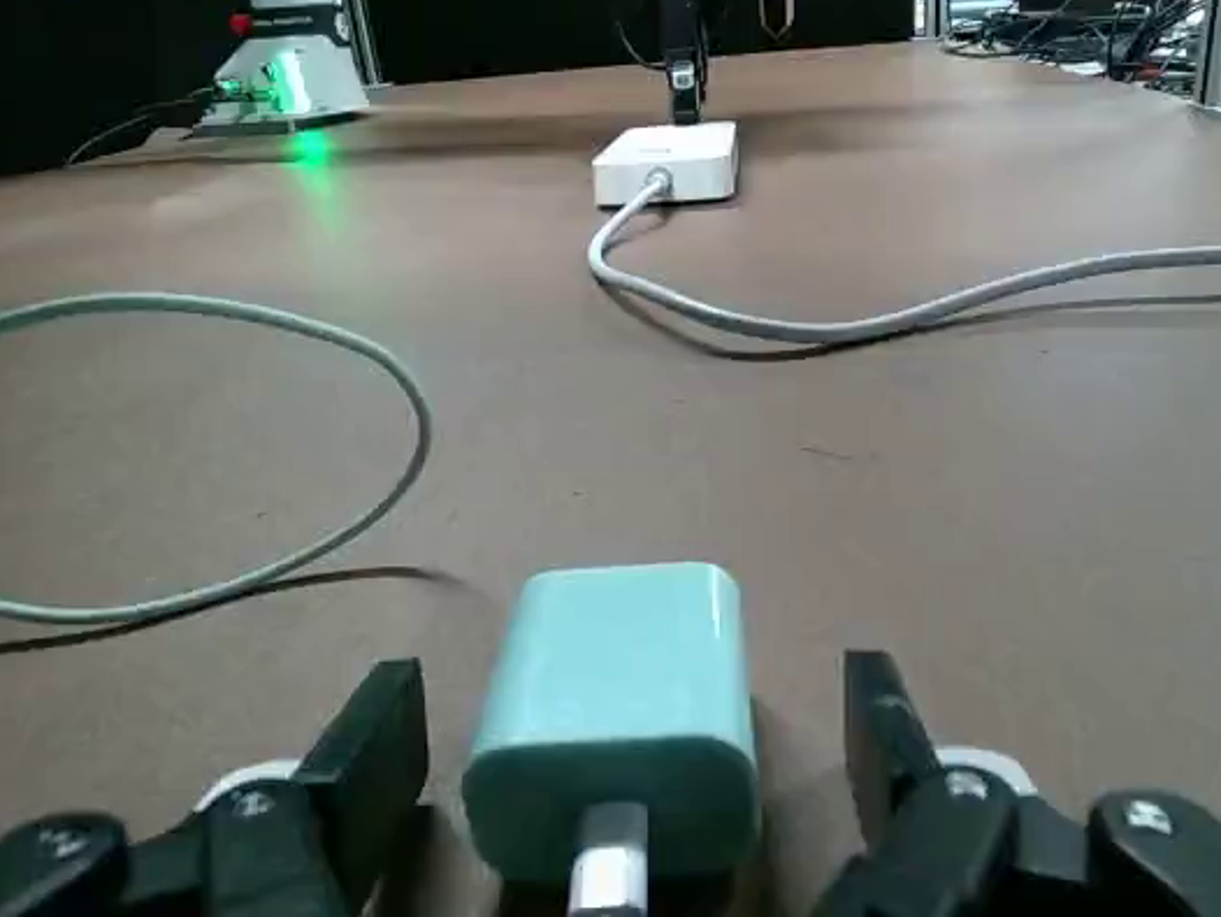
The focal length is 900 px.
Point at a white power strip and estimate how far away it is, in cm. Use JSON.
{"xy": [697, 156], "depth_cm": 55.0}
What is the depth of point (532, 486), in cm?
24.7
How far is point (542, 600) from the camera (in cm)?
15.6
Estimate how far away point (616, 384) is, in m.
0.307
